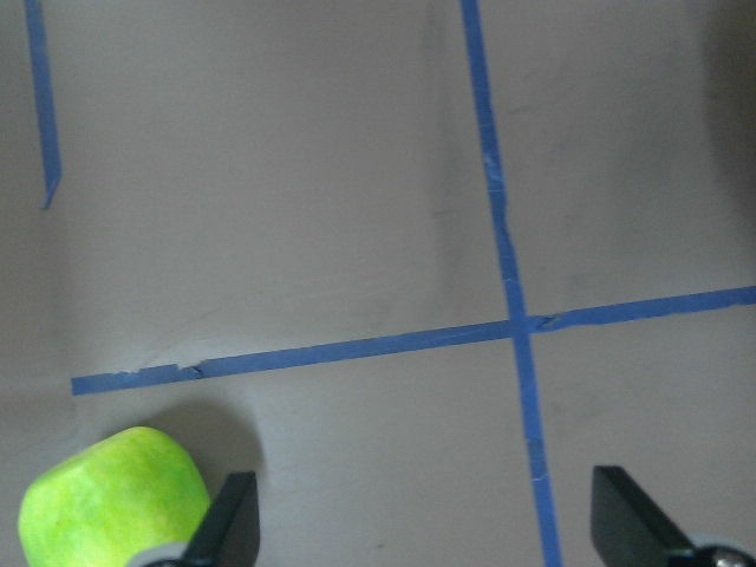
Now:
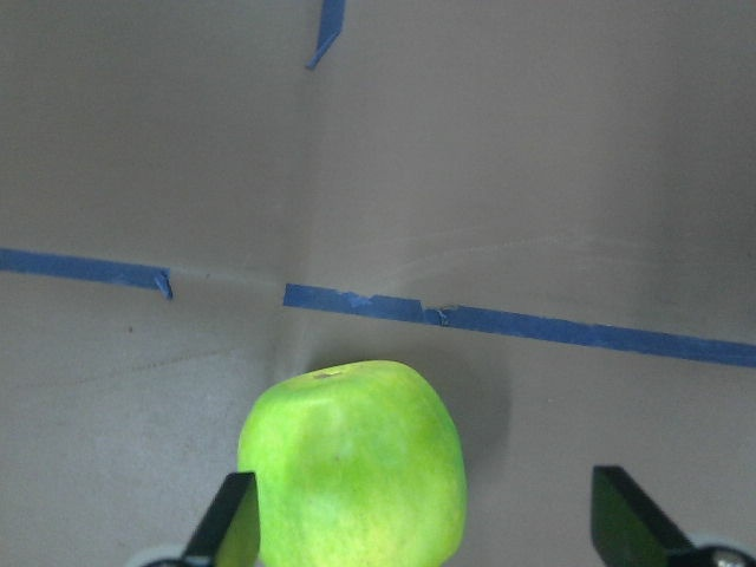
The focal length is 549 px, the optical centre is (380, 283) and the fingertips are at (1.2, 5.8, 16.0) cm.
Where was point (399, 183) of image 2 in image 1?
[139, 277]
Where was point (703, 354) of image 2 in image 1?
[400, 347]
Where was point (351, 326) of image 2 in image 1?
[127, 398]
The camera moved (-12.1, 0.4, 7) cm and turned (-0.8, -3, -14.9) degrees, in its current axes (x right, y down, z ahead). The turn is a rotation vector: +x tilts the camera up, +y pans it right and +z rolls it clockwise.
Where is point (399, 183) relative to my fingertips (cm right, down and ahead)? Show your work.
Same point in image 1: (139, 277)
Lens distortion: small
Corrected for the turn = (139, 277) rotated by (0.8, 3, 14.9) degrees = (182, 213)
Disparity in x = 182 - 399 = -217 px
Pixels from centre = 182 - 380 = -198 px
Depth = (focal length · move right - pixels from centre · move ahead) / disparity = (549 · (-12.1) - (-198) · 7) / (-217) = (-6642.9 - (-1386)) / (-217) = -5256.9 / (-217) = 24.2 cm
Right of the camera = (x - centre x) · depth / focal length = (399 - 380) · 24.2 / 549 = 0.8 cm
Down from the camera = (y - centre y) · depth / focal length = (183 - 283) · 24.2 / 549 = -4.4 cm
From the fingertips = (right, down, depth) - fingertips = (0.8, -4.4, 24.2) - (1.2, 5.8, 16.0) = (-0.4, -10.2, 8.2) cm
Would closing now pinch that exact spot? no
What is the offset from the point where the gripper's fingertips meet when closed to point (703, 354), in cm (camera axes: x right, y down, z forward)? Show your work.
Same point in image 1: (400, 347)
Lens distortion: small
Corrected for the turn = (400, 347) rotated by (0.8, 3, 14.9) degrees = (412, 346)
Disparity in x = 412 - 703 = -291 px
Pixels from centre = 412 - 380 = 32 px
Depth = (focal length · move right - pixels from centre · move ahead) / disparity = (549 · (-12.1) - 32 · 7) / (-291) = (-6642.9 - 224) / (-291) = -6866.9 / (-291) = 23.6 cm
Right of the camera = (x - centre x) · depth / focal length = (703 - 380) · 23.6 / 549 = 13.9 cm
Down from the camera = (y - centre y) · depth / focal length = (354 - 283) · 23.6 / 549 = 3.1 cm
From the fingertips = (right, down, depth) - fingertips = (13.9, 3.1, 23.6) - (1.2, 5.8, 16.0) = (12.7, -2.7, 7.6) cm
Would closing now pinch that exact spot? no
